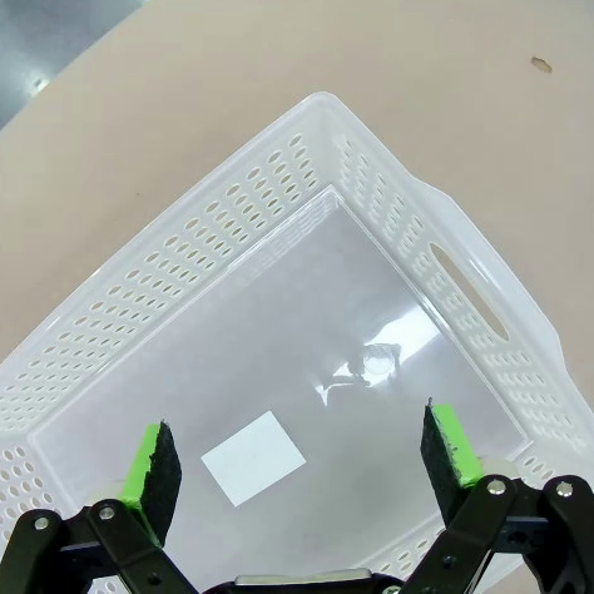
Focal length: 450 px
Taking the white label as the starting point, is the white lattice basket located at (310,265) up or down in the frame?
Up.
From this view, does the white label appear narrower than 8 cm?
Yes.
